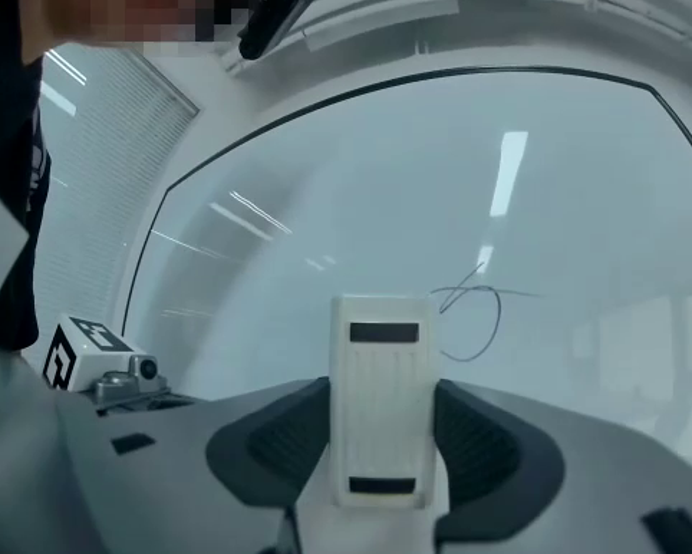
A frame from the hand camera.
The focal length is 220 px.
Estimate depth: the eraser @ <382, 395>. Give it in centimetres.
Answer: 9.1 centimetres
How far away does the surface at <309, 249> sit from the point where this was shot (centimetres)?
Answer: 22.9 centimetres
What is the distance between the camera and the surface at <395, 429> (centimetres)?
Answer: 8.7 centimetres
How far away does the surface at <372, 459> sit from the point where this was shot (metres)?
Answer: 0.082 metres
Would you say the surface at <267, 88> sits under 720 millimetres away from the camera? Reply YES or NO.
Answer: NO
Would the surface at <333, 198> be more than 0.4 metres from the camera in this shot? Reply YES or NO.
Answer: NO
